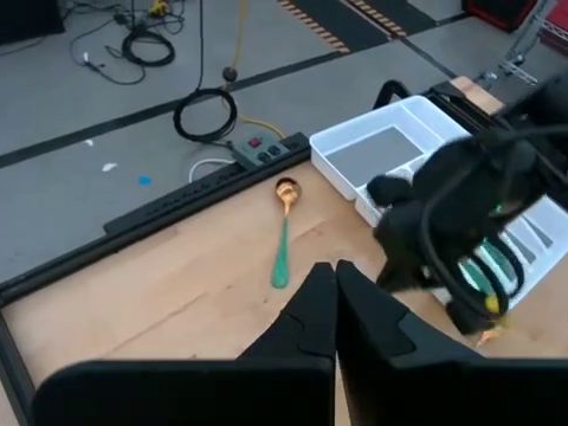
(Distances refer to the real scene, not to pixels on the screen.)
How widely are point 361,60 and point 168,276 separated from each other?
2314 millimetres

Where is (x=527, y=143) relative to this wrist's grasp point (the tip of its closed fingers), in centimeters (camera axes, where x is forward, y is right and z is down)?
(15.4, 15.8, -6.9)

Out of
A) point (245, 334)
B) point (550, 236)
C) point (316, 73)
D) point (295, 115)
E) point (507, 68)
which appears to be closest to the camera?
point (245, 334)

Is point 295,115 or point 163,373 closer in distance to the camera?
point 163,373

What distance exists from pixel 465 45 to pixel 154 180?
248.8 cm

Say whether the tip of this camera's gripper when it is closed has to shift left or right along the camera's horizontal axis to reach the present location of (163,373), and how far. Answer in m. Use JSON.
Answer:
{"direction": "left", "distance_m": 0.024}

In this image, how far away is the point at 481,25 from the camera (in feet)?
10.022

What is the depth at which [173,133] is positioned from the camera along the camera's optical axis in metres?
1.822

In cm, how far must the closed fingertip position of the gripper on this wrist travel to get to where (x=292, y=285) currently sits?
42.0

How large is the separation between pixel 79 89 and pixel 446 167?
2068 millimetres

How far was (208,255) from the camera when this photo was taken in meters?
0.528

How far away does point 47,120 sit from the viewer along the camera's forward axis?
1757mm

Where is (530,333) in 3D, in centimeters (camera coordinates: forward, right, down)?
(53.6, 35.6, 17.3)

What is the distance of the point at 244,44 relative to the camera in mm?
2359

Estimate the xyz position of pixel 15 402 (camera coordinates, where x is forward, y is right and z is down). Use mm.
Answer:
(376, -262, 186)

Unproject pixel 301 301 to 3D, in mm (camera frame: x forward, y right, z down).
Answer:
(80, 4, 18)

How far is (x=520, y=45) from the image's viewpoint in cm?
256.2

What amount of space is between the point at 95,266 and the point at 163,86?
1.731m

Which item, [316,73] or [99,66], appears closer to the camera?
[99,66]

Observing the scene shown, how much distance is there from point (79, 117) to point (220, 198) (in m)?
1.538

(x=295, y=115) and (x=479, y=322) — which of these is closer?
(x=479, y=322)

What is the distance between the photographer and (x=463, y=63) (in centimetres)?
264.4

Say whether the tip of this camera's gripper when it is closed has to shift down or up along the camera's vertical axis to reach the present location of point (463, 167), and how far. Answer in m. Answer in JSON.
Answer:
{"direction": "up", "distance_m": 0.052}

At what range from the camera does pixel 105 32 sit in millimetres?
2215

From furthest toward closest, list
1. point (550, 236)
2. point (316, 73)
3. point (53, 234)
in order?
point (316, 73) → point (53, 234) → point (550, 236)

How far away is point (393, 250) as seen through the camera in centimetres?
31.8

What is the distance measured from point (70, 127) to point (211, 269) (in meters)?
1.580
